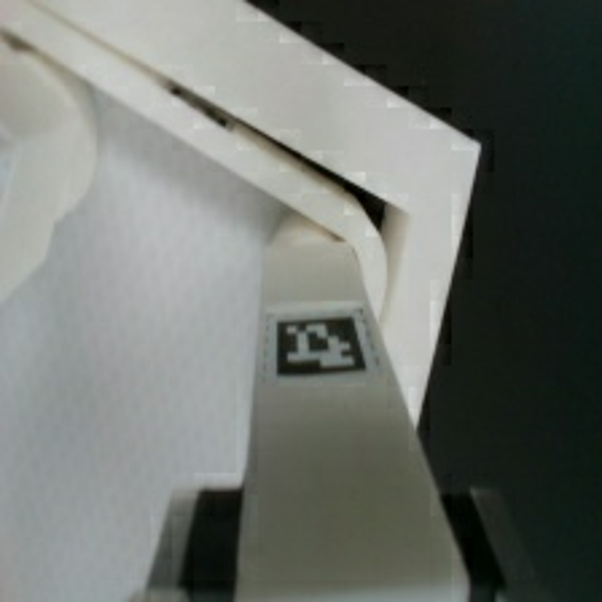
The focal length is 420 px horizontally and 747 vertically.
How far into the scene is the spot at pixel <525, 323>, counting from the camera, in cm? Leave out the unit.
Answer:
19.4
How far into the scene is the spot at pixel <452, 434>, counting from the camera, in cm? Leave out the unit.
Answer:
20.0
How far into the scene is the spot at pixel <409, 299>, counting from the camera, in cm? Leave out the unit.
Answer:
15.8
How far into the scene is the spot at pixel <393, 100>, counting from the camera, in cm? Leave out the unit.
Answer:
14.6
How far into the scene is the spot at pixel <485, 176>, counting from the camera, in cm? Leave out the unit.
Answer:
18.2
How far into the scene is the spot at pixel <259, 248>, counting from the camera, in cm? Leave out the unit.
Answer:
17.8
